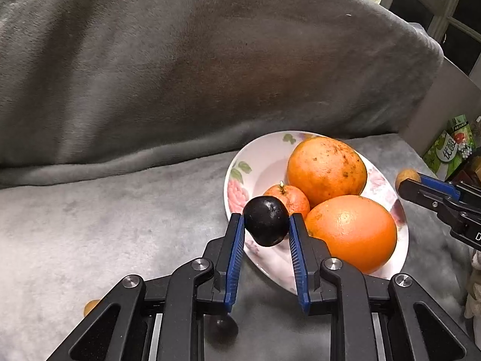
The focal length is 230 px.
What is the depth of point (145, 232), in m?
0.157
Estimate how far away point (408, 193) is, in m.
0.177
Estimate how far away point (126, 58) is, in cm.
13.0
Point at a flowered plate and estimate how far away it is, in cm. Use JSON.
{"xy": [257, 167], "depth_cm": 21.1}
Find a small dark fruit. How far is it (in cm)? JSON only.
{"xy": [266, 215], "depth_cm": 11.3}
